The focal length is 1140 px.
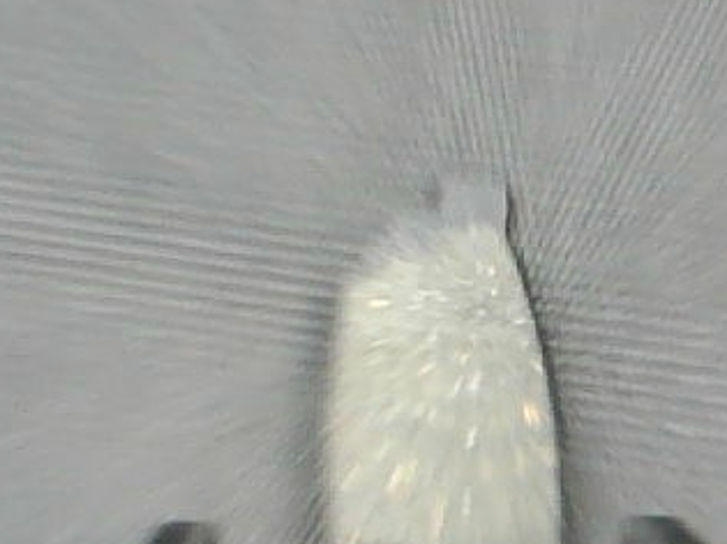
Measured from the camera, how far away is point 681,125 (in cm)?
18.2

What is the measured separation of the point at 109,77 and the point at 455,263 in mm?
70

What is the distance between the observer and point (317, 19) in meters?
0.194

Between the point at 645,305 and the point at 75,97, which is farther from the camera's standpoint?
the point at 75,97

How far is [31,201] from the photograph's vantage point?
200mm

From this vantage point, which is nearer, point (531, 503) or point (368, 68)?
point (531, 503)

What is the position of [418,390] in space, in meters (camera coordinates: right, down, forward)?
(0.008, 0.018, 0.171)

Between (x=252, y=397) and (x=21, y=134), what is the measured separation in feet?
0.205

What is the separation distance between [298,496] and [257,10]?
8.2 centimetres

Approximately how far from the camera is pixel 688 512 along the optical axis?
0.177 metres

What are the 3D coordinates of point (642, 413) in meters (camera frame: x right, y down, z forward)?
(0.044, 0.023, 0.179)

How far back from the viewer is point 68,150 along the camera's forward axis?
7.87 inches

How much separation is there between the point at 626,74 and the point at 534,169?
0.069ft

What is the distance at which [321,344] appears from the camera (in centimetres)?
18.5

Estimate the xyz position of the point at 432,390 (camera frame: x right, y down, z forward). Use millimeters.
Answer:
(10, 18, 170)

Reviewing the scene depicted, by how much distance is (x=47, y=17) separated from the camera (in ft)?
0.668

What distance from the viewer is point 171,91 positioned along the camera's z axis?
19.7cm

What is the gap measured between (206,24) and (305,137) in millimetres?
27

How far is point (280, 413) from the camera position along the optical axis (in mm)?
184

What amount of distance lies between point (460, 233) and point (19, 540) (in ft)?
0.290
